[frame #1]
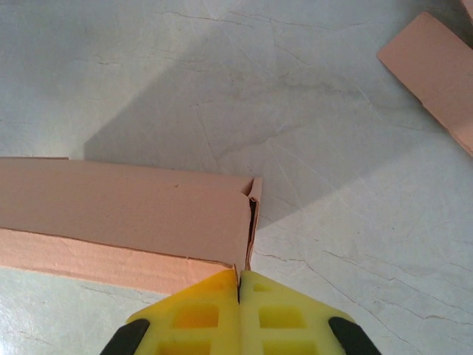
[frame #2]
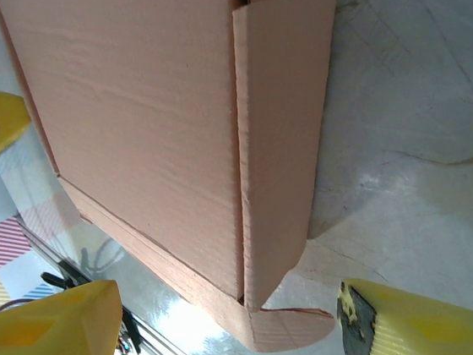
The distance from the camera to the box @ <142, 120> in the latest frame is 110 millimetres.
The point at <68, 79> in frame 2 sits 133 millimetres from the camera.
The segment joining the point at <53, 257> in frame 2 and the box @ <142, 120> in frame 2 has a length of 557 millimetres.
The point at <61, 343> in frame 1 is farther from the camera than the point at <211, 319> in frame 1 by 175 millimetres.
